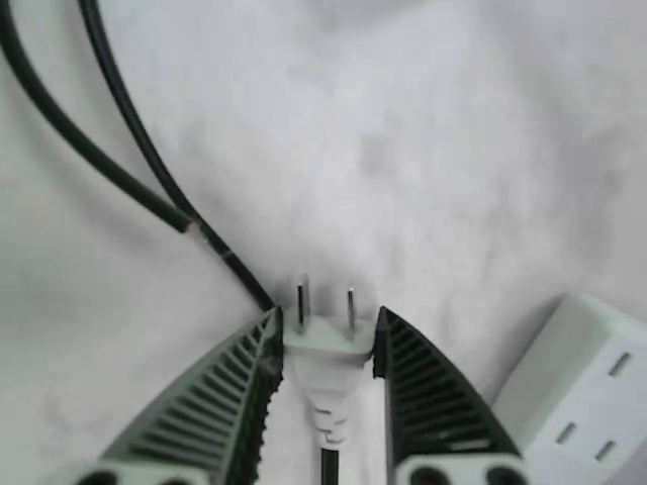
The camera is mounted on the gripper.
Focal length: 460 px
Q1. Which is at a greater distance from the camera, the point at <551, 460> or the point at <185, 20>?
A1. the point at <551, 460>

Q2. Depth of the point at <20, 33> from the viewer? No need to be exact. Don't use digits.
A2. four inches

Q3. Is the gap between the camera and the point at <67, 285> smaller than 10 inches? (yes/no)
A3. yes

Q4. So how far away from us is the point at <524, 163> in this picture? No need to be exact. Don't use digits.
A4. four inches

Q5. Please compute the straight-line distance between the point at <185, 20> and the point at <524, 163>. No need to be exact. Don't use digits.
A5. three inches

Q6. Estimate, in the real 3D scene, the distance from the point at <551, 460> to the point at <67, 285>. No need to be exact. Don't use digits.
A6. six inches

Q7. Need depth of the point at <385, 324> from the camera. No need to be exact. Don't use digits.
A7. four inches

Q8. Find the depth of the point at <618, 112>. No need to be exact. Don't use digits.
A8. four inches

